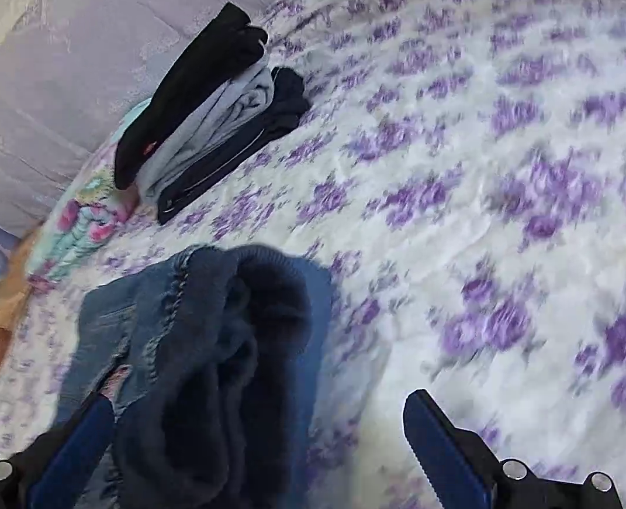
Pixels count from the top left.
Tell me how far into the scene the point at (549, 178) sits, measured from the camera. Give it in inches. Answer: Approximately 6.6 in.
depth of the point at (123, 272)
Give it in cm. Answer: Approximately 43.7 cm.
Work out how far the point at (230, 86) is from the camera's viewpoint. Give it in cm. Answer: Approximately 41.2 cm.
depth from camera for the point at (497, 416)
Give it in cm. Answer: Approximately 11.1 cm.
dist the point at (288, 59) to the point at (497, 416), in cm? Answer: Approximately 67.4 cm.
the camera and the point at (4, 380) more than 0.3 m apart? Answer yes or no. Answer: Yes.
